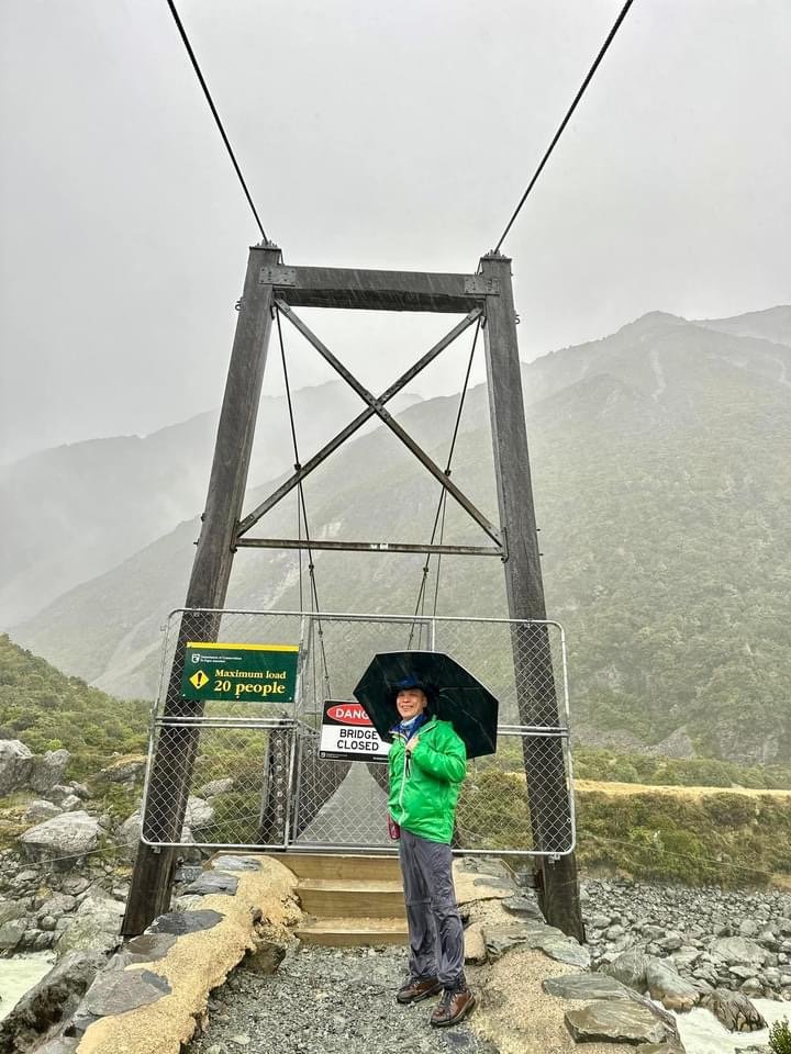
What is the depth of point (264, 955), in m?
3.541
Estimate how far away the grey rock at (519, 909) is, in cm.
400.0
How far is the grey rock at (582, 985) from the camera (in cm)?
279.1
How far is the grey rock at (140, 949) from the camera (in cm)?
308.8
